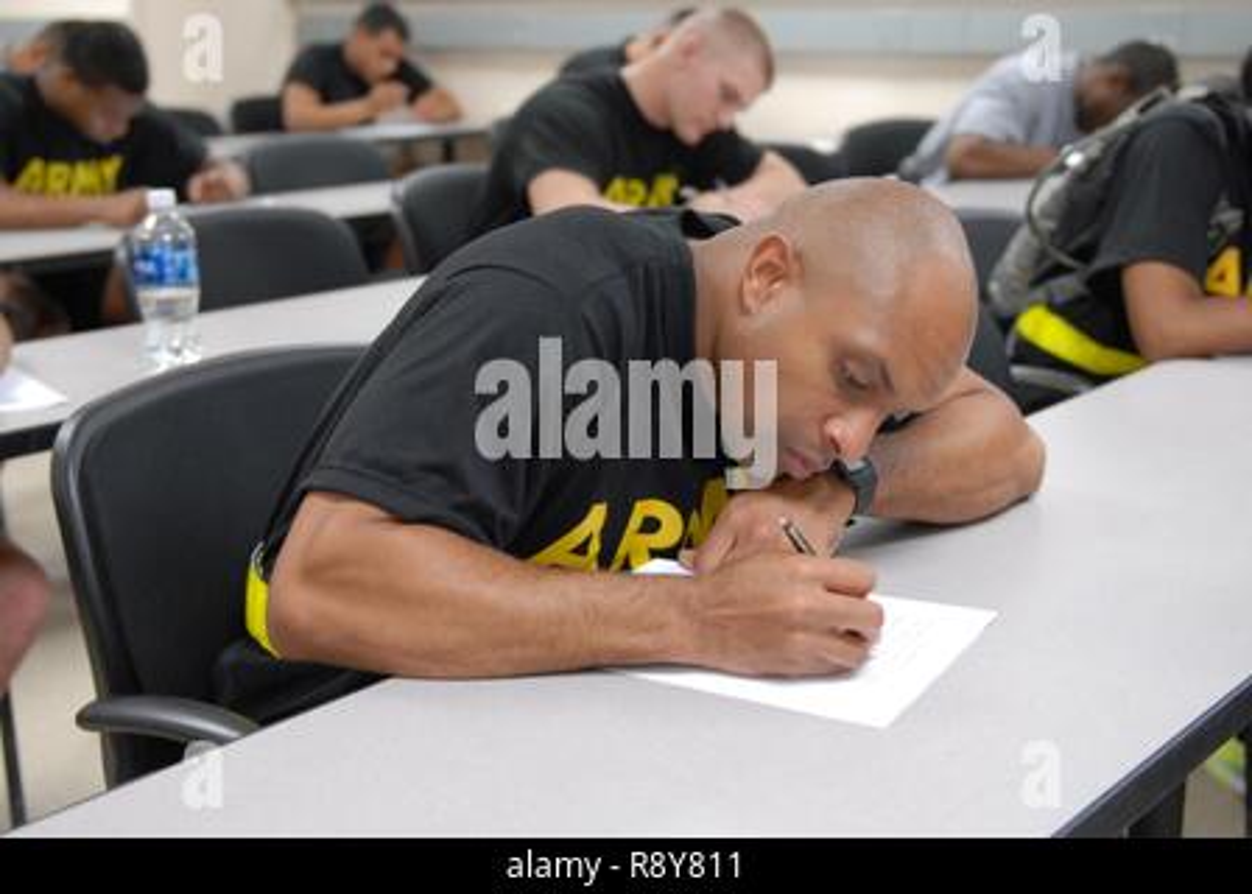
[INFO] viewer distance to the plastic water bottle at 166,283: 2.87 meters
[INFO] length of the plastic water bottle at 166,283: 0.22 meters
